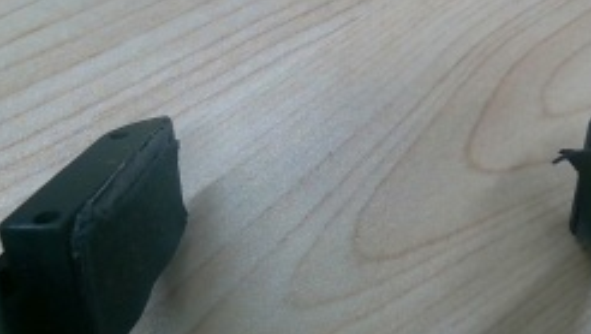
Find the depth of pixel (10, 176). Its depth is about 11 cm.
what depth is pixel (142, 251) at Looks like 8 cm.
Judging from the image, how far is pixel (116, 80) from pixel (246, 85)? Estimated: 3 cm.
Is pixel (246, 85) less than 7 cm from the camera? Reply YES or NO. NO
is pixel (116, 80) behind pixel (455, 248) depth-wise
Reply YES or NO. YES
I'd like to know the distance between pixel (142, 251) and pixel (455, 248). It comes to 6 cm.
